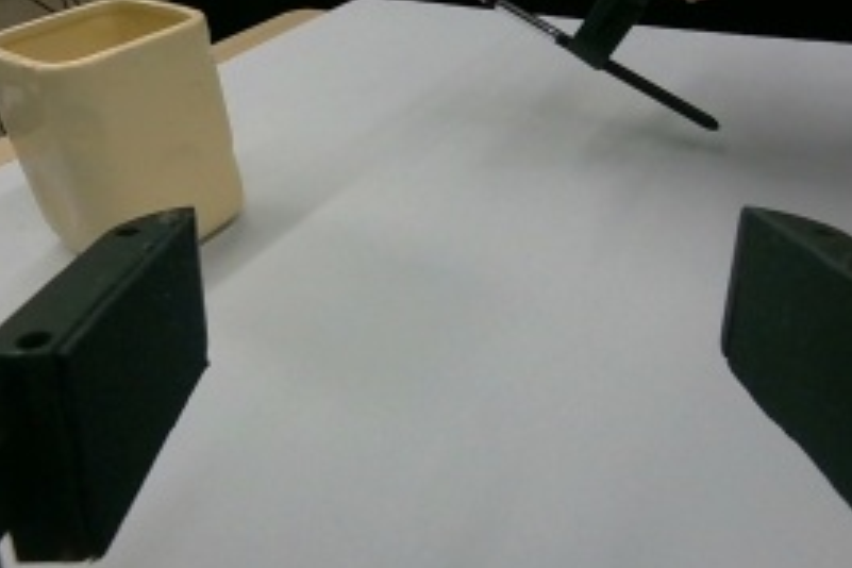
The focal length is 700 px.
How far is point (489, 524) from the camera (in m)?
0.211
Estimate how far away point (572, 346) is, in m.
0.276
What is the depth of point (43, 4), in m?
1.607
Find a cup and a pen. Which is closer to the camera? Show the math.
Cup: pixel (100, 71), depth ≈ 28.0 cm
Pen: pixel (678, 106), depth ≈ 41.3 cm
Compare the depths: 28.0 < 41.3
Closer to the camera: cup
